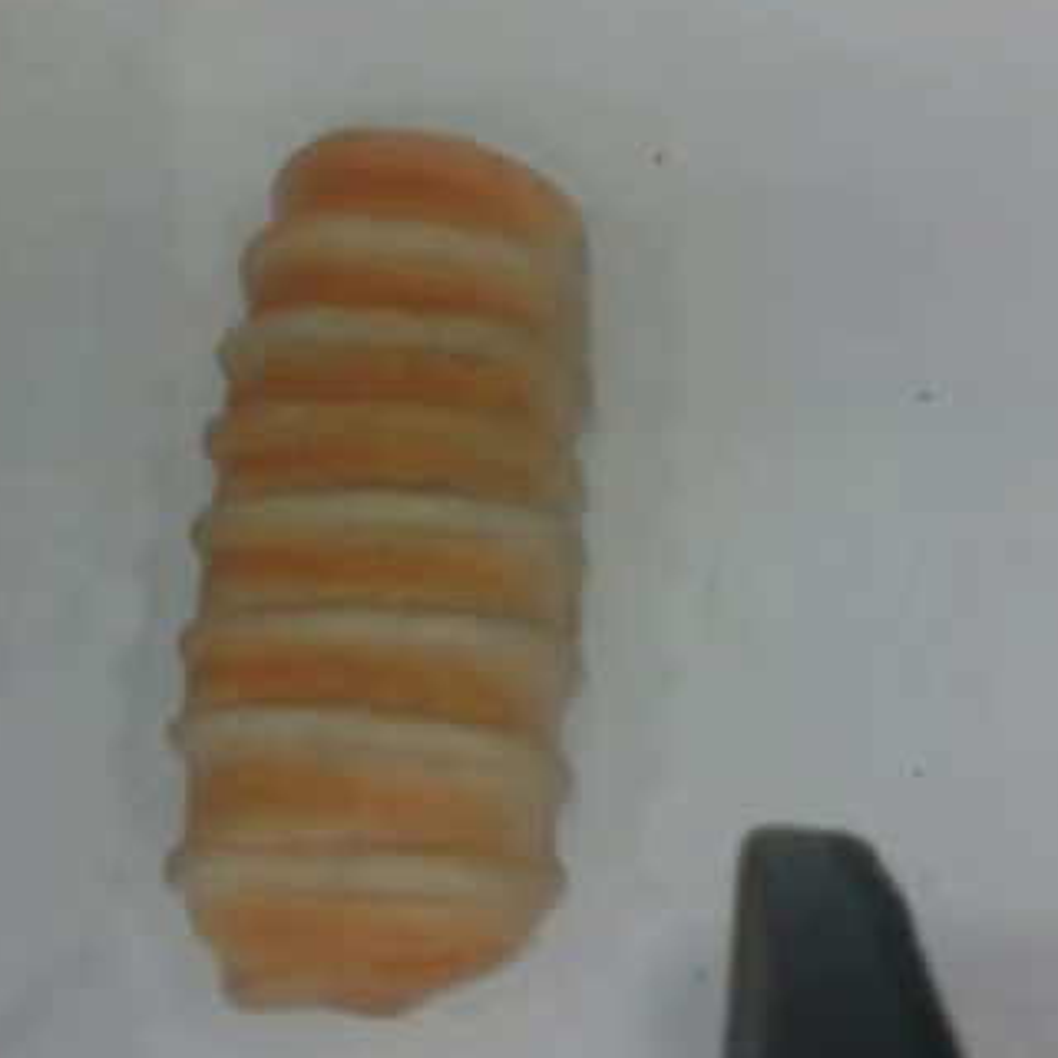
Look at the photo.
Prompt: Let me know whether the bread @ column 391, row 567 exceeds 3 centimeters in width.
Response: yes

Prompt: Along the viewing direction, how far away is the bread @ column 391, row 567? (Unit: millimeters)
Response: It's 308 millimeters away.

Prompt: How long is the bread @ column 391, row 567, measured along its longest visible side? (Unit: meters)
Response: Best guess, 0.142 meters.

